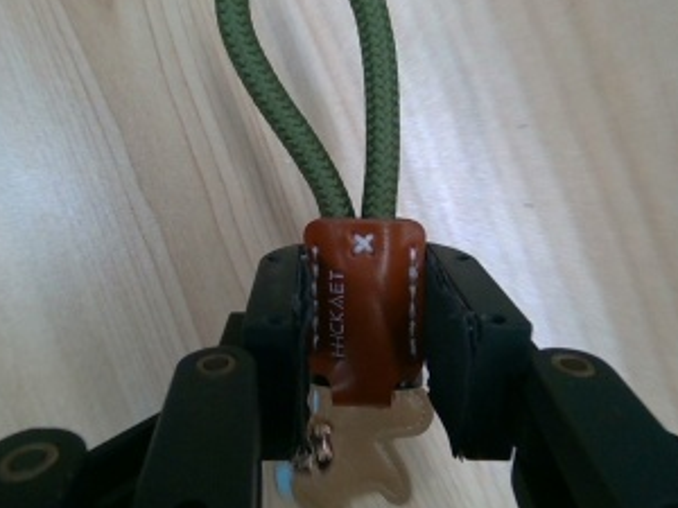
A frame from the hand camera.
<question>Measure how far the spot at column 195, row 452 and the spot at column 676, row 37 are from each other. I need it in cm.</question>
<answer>17.6 centimeters.</answer>
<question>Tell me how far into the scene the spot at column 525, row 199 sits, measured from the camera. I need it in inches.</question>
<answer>6.0 inches.</answer>
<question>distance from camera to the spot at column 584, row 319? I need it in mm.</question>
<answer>153 millimeters.</answer>
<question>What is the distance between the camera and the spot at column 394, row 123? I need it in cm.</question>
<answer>9.7 centimeters.</answer>
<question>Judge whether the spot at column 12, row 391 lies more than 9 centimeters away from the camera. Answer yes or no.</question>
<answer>Yes.</answer>
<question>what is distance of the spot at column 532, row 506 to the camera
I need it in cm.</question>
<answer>6.9 centimeters.</answer>
